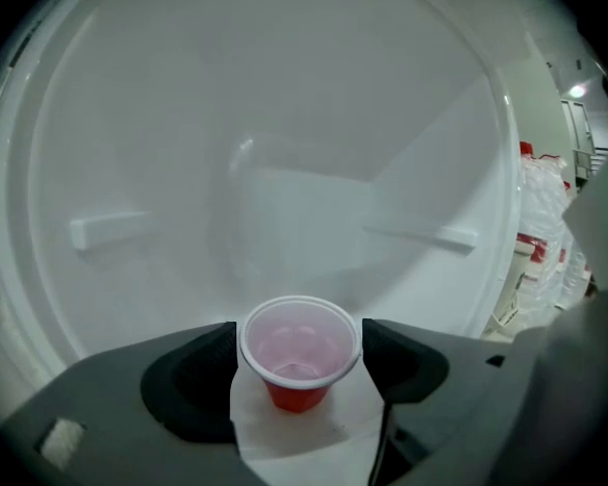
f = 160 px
how far away is point column 274, row 335 from the camera in this shot
=> 10.2 centimeters
Is the camera more than 14 centimeters away from point column 323, row 337?
=> no
Estimate how far from the lens point column 183, row 336 is.
=> 6.2 centimeters
What depth does the camera see point column 309, row 308 at?
=> 10.7 centimeters
Which is nearest the camera out of point column 393, row 341 and point column 271, row 330?
=> point column 393, row 341
Estimate how far point column 309, row 308 lies from point column 393, row 341 in the physical scene.
=> 5.8 centimeters
Guess how far point column 289, row 324 is from the lens.
=> 10.6 centimeters
